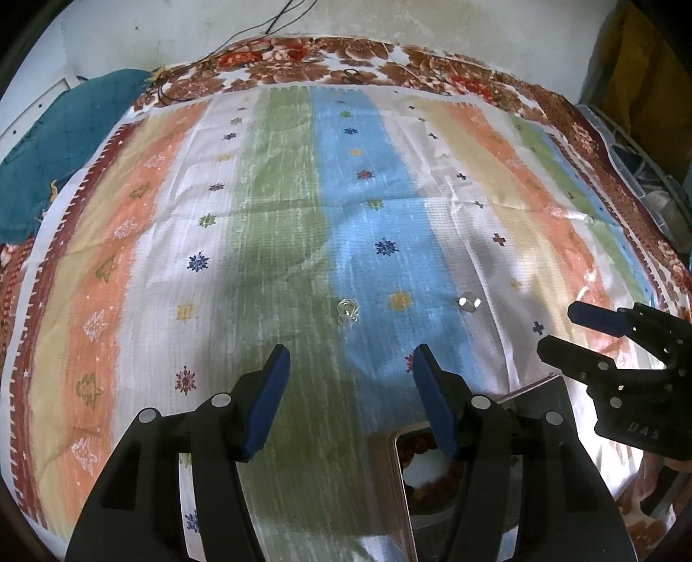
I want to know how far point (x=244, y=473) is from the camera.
Roughly 14.3 cm.
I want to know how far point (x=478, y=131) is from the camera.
Roughly 45.0 cm.
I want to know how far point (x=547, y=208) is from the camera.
Roughly 34.2 cm.
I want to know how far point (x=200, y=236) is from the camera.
Roughly 24.7 cm.
